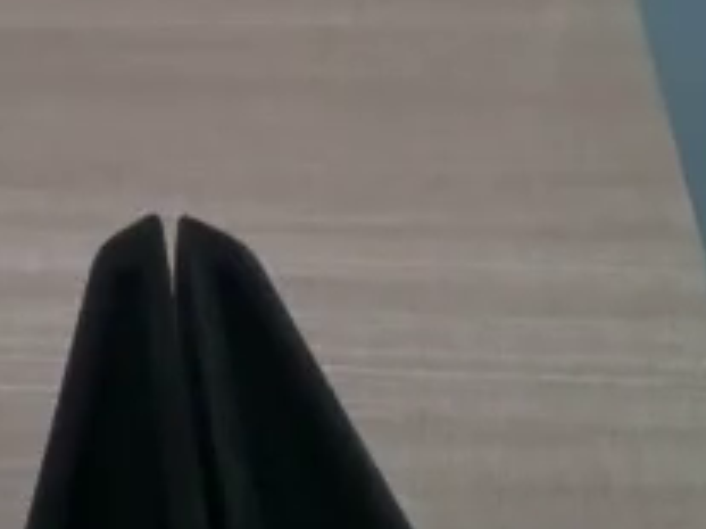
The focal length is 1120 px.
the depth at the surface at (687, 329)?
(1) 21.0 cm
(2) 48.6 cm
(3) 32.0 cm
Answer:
2
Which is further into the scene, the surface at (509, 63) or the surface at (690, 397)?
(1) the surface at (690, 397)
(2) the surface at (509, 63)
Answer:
2
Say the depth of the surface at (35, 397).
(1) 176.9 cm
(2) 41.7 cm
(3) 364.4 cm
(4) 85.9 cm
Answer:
2
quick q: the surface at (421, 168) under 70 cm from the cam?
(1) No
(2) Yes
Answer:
2
